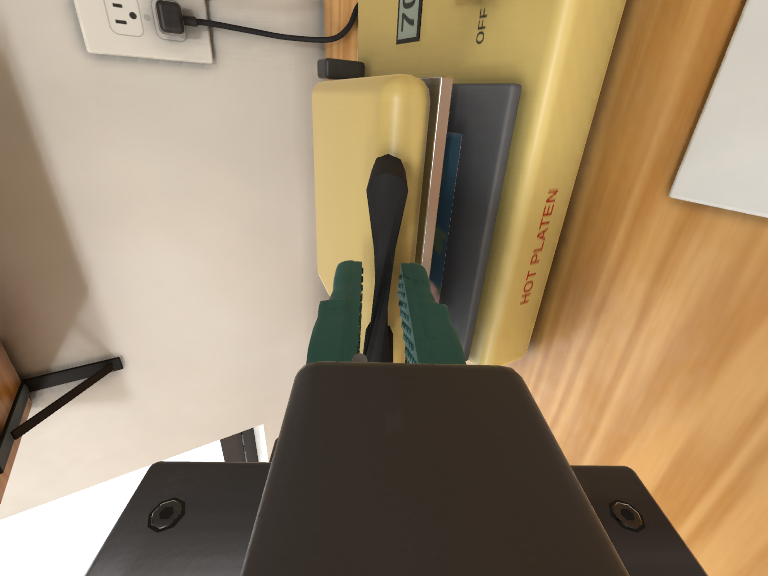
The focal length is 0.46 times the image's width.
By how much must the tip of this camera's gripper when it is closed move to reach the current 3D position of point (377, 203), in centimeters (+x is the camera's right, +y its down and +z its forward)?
(-0.1, -2.7, -3.3)

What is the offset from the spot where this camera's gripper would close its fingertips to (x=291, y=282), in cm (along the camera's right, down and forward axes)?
(-14.5, -0.4, 41.4)

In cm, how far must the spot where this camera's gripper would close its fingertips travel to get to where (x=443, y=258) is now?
8.3

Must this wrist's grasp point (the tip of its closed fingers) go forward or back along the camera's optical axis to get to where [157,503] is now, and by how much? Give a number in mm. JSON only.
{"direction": "back", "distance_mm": 115}

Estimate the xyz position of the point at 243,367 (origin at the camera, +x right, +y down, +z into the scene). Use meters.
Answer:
(-0.230, 0.130, 0.602)

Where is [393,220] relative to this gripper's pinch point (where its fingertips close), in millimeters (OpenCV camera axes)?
(5, -21, -30)

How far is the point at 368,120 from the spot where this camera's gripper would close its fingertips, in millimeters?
76

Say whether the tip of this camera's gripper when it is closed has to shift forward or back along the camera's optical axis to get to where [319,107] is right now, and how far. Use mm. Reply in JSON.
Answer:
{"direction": "forward", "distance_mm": 97}

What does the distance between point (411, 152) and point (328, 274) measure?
0.159 m

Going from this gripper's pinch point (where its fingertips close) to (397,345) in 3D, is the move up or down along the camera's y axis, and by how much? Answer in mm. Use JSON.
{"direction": "down", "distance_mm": 38}

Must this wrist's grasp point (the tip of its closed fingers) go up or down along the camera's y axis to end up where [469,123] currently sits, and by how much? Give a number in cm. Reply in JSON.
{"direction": "up", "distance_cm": 8.7}

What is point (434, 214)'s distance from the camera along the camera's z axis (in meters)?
0.186

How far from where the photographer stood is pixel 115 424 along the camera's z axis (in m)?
0.531

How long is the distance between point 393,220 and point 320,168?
0.172 meters

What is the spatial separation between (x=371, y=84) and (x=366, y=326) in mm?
127

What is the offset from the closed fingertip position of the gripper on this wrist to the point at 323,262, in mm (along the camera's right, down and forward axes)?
(-51, -18, 152)

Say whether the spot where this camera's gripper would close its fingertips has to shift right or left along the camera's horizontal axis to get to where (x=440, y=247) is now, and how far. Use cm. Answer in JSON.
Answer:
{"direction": "right", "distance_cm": 3.8}

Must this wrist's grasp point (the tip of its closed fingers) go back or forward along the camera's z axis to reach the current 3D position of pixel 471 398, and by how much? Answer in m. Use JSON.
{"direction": "back", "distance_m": 0.124}

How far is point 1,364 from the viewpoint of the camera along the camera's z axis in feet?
1.343

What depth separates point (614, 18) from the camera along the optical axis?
0.172 m
